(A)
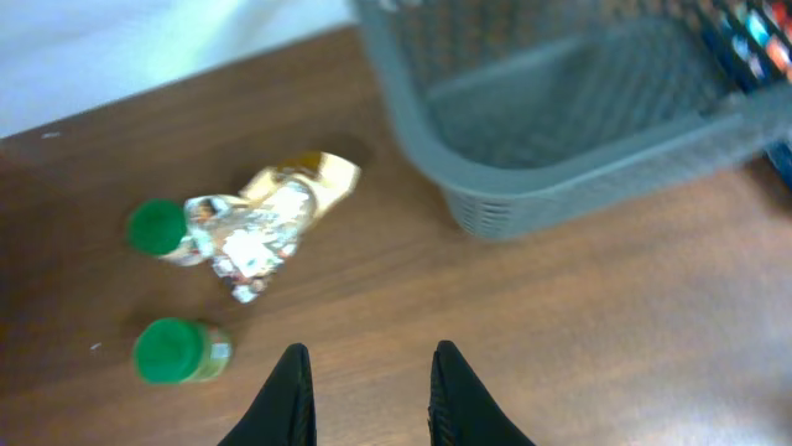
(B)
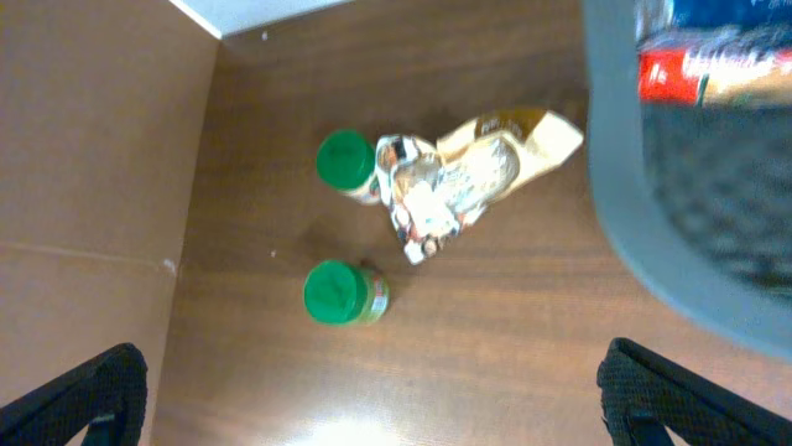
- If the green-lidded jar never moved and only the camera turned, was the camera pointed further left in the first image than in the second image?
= no
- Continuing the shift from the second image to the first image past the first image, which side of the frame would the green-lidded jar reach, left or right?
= left
